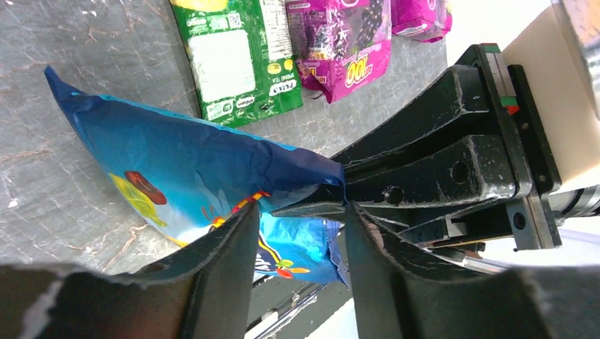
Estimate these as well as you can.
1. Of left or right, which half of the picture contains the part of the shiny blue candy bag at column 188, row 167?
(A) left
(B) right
(A)
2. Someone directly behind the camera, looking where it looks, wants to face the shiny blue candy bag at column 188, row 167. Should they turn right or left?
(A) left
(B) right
(A)
